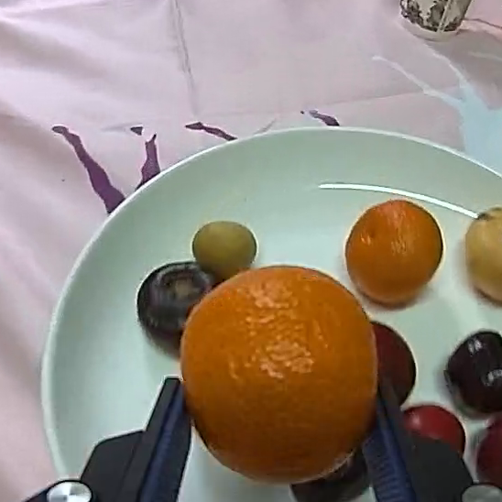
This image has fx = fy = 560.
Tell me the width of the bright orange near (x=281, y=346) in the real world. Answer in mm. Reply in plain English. To grasp the bright orange near (x=281, y=346), the gripper must open about 38mm.
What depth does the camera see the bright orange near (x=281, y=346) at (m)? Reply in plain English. The range from the camera to the bright orange near (x=281, y=346) is 0.102m.
